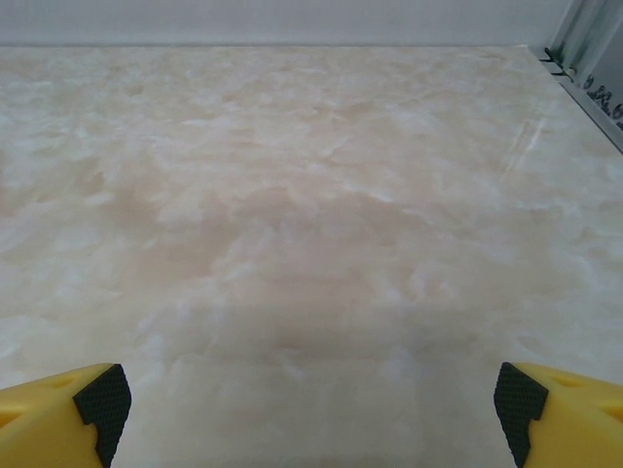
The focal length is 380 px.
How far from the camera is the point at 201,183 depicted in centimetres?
24.8

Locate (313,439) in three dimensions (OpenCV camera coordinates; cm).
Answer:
(0.1, 8.0, 15.2)

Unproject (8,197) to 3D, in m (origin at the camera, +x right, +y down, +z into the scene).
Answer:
(-0.190, -0.025, 0.237)

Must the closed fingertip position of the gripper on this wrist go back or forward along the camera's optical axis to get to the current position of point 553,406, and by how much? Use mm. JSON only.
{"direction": "back", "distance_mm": 20}

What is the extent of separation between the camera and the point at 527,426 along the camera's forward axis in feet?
0.270

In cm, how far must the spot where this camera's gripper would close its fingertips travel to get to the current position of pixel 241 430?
7.9

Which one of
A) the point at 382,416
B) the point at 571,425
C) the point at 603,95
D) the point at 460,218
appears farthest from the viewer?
the point at 603,95

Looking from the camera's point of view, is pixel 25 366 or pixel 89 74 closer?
pixel 25 366

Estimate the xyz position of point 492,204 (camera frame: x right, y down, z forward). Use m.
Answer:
(0.113, -0.021, 0.240)

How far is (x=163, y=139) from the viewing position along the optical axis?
0.908 feet

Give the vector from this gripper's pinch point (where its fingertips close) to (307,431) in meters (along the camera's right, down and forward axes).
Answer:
(-0.002, 0.043, 0.061)

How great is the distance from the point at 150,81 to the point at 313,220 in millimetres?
215

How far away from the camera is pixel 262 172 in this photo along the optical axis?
0.256 m

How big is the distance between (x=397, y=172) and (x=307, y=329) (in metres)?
0.130

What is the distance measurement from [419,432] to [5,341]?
0.190 meters

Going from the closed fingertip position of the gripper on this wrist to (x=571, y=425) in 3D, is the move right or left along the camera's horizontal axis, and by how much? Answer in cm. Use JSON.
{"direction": "right", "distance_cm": 4.6}

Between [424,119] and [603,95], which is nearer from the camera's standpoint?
[424,119]

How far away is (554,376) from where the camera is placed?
0.263 ft

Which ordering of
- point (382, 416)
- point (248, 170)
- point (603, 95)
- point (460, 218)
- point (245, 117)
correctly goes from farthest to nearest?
point (603, 95)
point (245, 117)
point (248, 170)
point (460, 218)
point (382, 416)

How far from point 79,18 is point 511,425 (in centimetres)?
49.0

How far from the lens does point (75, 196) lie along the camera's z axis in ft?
0.782

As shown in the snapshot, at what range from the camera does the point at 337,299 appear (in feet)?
0.636

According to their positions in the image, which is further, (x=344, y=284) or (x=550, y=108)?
(x=550, y=108)

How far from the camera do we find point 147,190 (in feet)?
0.796

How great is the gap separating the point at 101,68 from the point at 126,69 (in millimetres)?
23

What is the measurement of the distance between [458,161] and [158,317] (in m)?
0.216

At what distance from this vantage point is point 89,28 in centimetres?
38.7
